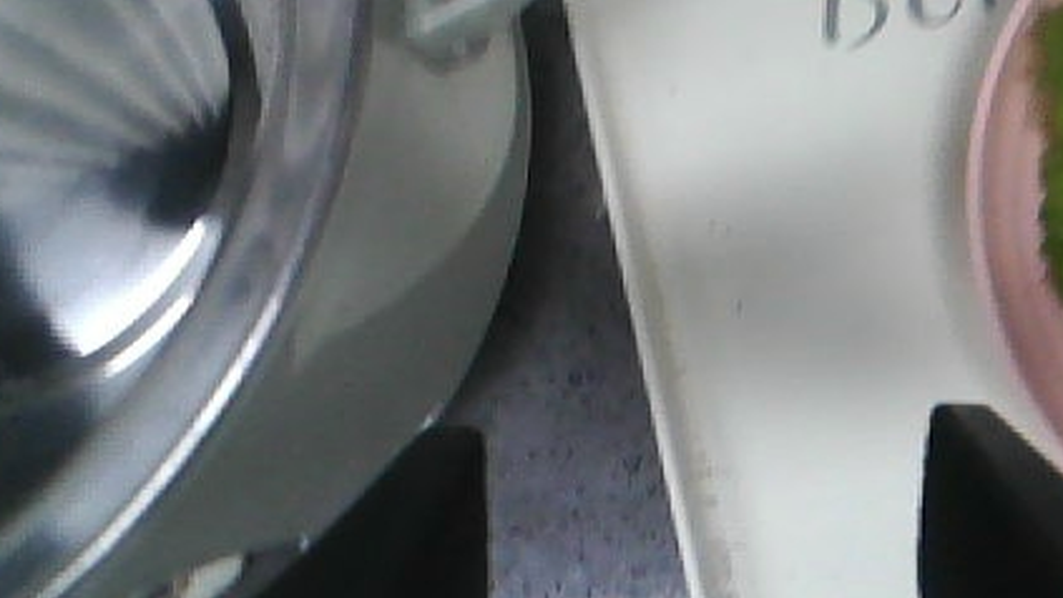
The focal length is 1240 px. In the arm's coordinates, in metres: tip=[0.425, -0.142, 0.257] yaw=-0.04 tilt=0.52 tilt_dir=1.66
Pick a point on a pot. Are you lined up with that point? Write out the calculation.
Pot: at (227, 74)
Going straight down, the gripper lands at: (732, 410)
Offset right in the image ≈ -0.121 m
Offset up in the image ≈ 0.079 m
Image right, in the arm's axes = (cos(yaw), sin(yaw)) = (cos(-0.04), sin(-0.04)) = (0.999, -0.040)
Image up, in the arm's axes = (-sin(yaw), cos(yaw)) = (0.040, 0.999)
Move = offset right · image right + offset up · image up = -0.121 · (0.999, -0.040) + 0.079 · (0.040, 0.999) = (-0.118, 0.084) m
Goal = tip + move = (0.425, -0.142) + (-0.118, 0.084) = (0.307, -0.058) m
Distance to move = √((-0.118)² + 0.084²) = 0.145 m
Lined up (within 0.02 m)? 0.145 ≥ 0.02, so no
